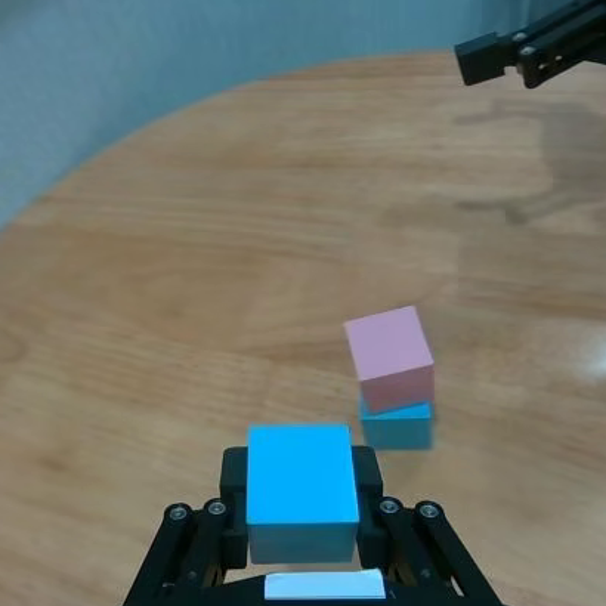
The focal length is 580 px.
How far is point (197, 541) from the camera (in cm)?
13.8
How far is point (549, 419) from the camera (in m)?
0.259
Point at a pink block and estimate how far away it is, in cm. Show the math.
Location: (389, 346)
Edge pixels: (381, 314), (404, 406)
Size in pixels = sqrt((404 - 381)^2 + (406 - 314)^2) = 95 px
True size ≈ 4.0 cm
Distance from the camera = focal length * true size / size in pixels = 580 * 4.0 / 95 = 24.4 cm
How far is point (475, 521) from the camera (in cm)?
24.1
